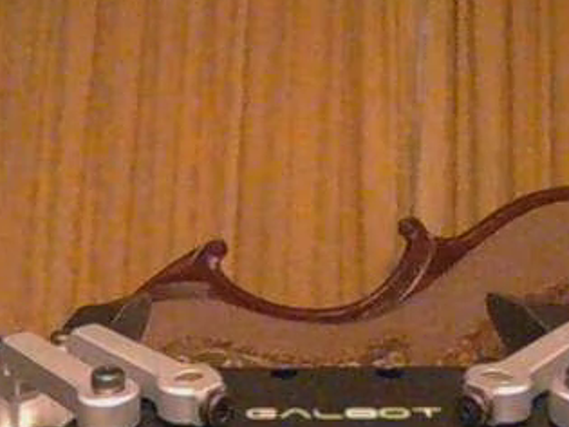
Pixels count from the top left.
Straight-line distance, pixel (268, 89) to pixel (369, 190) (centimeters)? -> Roughly 51.2cm.
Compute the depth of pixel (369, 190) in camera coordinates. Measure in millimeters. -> 2546mm.
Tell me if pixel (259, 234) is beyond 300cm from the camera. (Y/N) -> N.
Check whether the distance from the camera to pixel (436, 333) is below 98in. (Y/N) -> Y.
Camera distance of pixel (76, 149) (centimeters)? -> Estimated at 247.9cm.
